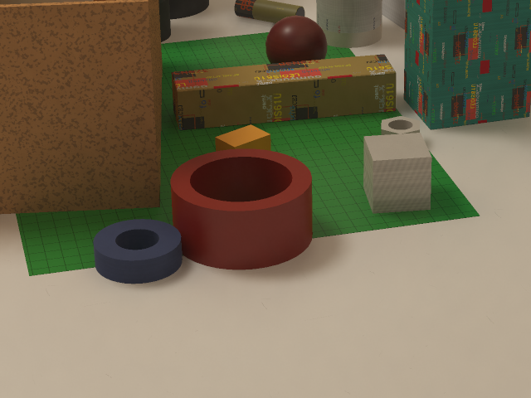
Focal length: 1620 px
The distance separating the ball @ x=295, y=41 and pixel x=300, y=285 is roughly 1.2 feet.
From where the picture was taken, the block @ x=397, y=172 is about 4.1 feet away.
A string stretched from pixel x=147, y=258 to the battery @ x=266, y=10 would measure 1.7 feet.
The straight-line distance between the block @ x=397, y=172 and pixel x=407, y=130 is 0.4 feet.
